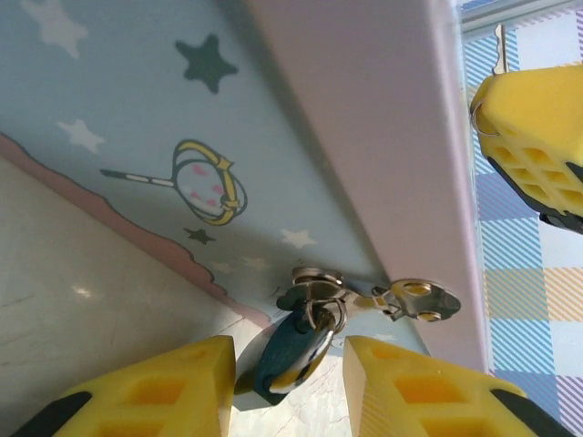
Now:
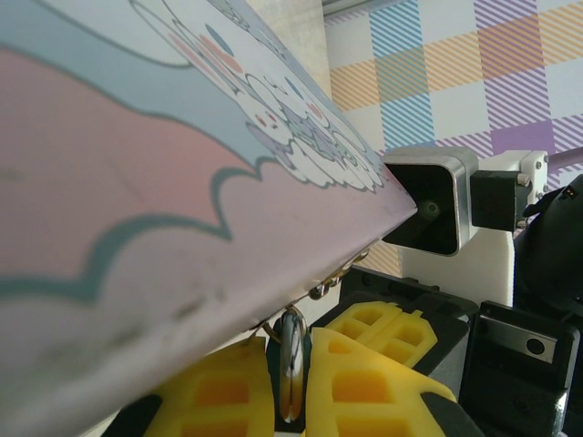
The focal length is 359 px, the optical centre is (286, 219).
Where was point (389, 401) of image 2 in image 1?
on the gripper
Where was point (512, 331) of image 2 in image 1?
out of view
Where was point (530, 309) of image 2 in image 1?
out of view
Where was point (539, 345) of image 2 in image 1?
out of view
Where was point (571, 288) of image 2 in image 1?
out of view
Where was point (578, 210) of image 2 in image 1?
out of view
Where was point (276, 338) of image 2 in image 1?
on the gripper
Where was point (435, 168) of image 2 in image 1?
out of view
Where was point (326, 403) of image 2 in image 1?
on the gripper
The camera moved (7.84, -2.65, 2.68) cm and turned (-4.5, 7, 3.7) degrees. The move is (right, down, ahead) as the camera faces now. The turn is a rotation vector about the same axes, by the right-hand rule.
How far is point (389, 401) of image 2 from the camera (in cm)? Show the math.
In image 1: it moves with the camera, so can't triangulate
Depth ≈ 6.4 cm
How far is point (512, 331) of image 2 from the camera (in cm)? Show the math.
In image 1: out of view, so can't triangulate
Depth ≈ 14.5 cm
